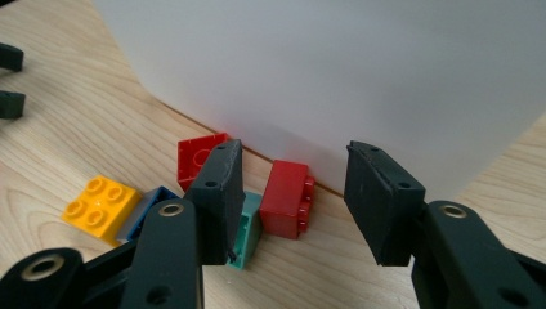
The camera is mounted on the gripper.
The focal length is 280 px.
- point [430, 32] depth estimate (centimetres): 7.1
- the studded red brick at [287, 197] depth estimate (centimetres): 14.0
- the plastic bin at [335, 71] depth estimate (centimetres): 9.7
- point [240, 265] depth estimate (centimetres): 14.2
- point [117, 31] depth estimate (centimetres): 17.4
- point [99, 74] depth estimate (centimetres): 27.2
